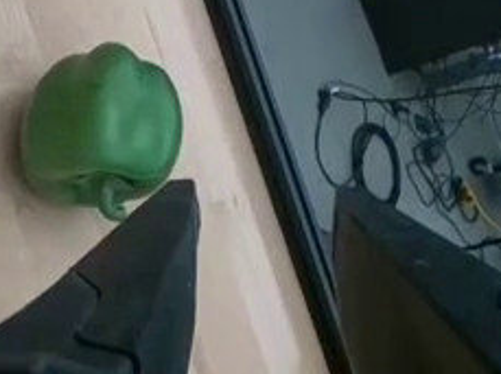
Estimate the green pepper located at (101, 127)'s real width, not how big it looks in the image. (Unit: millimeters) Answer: The span of the green pepper located at (101, 127) from edge to edge is 80 millimeters.
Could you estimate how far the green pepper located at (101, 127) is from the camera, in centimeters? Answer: The green pepper located at (101, 127) lies at roughly 33.8 centimeters from the camera.
